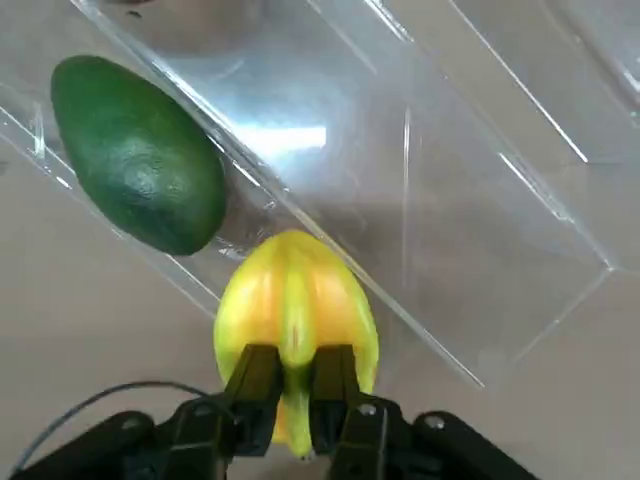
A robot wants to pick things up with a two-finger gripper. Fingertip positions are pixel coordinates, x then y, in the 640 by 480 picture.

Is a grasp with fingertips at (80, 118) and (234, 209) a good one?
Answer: No

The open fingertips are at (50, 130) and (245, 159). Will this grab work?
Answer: Yes

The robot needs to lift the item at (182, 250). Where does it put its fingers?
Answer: [[87, 204], [211, 100]]

